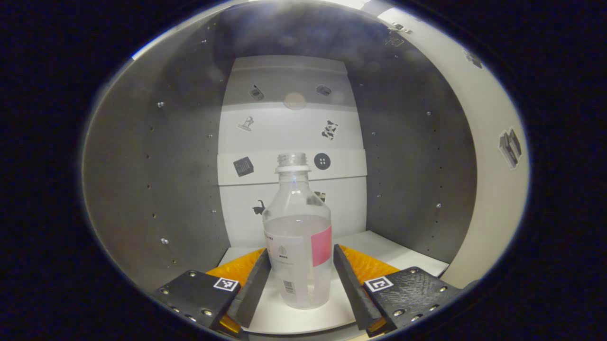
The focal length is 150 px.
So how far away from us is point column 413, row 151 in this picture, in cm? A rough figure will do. Approx. 23 centimeters.
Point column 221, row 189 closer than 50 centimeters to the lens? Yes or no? Yes.
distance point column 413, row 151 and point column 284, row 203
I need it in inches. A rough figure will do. Approx. 10 inches.
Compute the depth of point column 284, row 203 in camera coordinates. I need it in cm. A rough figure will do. Approx. 11 centimeters.
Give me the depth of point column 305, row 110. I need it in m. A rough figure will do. Approx. 0.38 meters.
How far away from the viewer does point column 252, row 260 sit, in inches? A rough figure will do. Approx. 4 inches.
